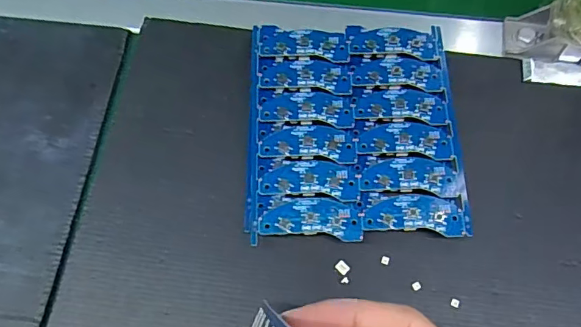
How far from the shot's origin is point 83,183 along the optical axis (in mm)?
331

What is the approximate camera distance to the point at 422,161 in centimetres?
30.5

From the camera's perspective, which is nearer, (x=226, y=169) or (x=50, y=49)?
(x=226, y=169)

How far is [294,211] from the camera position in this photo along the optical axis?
0.972 ft

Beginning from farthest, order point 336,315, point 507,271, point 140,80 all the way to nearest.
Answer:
point 140,80 → point 507,271 → point 336,315

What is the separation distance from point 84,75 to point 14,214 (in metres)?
0.109

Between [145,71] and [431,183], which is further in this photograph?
[145,71]

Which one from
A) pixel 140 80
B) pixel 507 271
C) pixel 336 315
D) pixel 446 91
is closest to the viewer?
pixel 336 315

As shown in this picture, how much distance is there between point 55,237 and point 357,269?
19.7 cm

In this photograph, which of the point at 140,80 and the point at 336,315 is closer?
the point at 336,315

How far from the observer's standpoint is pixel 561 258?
0.290 meters

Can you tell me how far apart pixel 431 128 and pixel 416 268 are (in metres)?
0.095

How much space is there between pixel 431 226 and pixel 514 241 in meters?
0.061

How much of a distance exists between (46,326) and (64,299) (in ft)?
0.058

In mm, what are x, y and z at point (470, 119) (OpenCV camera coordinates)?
(134, -32, 336)

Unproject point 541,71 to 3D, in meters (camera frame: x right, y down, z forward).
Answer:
(0.189, -0.069, 0.338)

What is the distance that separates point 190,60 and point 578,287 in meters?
0.313

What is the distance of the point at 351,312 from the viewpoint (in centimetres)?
16.0

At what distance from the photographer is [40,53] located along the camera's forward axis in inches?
14.63

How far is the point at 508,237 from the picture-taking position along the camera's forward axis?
0.297 metres

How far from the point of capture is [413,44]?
0.336m

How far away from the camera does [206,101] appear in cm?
34.8

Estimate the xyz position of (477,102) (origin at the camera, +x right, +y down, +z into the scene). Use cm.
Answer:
(14.1, -4.6, 34.1)
